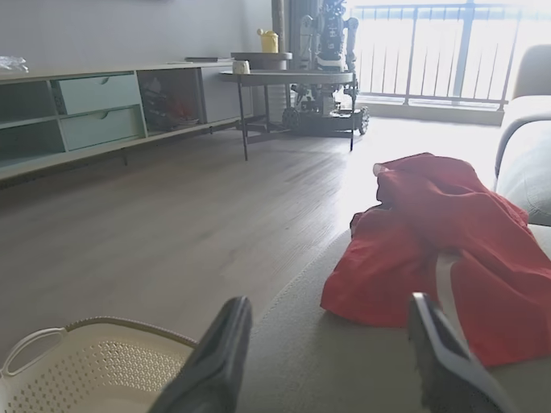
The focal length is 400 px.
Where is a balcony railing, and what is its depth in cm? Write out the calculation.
Pixel: (440, 51)
Endpoints: (459, 4), (459, 101)
Size in pixels = 101 - 4 = 97 px
Actual size: about 76.9 cm
Distance from the camera = focal length * actual size / size in pixels = 400 * 76.9 / 97 = 317.1 cm
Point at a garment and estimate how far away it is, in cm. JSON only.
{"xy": [443, 242], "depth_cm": 34.2}
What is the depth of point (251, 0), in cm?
303.7
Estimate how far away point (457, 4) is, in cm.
317.9
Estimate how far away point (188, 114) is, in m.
2.427
